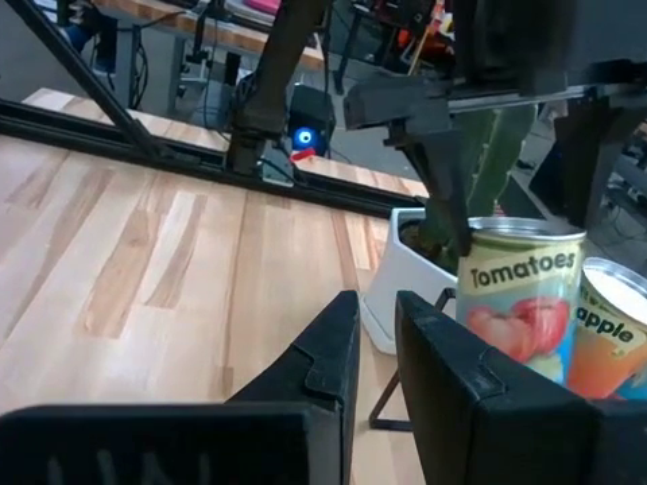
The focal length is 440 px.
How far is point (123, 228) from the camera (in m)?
0.540
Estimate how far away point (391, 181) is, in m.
0.908
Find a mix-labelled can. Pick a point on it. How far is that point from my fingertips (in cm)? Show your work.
Where the fingertips would meet: at (388, 315), depth ≈ 10.9 cm
Mix-labelled can: at (627, 317), depth ≈ 25.8 cm
Ahead = object depth − fingertip depth = 25.8 − 10.9 = 14.9 cm
Right of the fingertips ≈ 15.6 cm
Down from the fingertips ≈ 2.7 cm
Straight-line distance = √(ahead² + right² + down²) = √(14.9² + 15.6² + 2.7²) = 21.7 cm
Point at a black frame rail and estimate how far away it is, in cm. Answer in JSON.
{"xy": [121, 142], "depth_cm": 67.3}
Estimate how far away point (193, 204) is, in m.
0.628
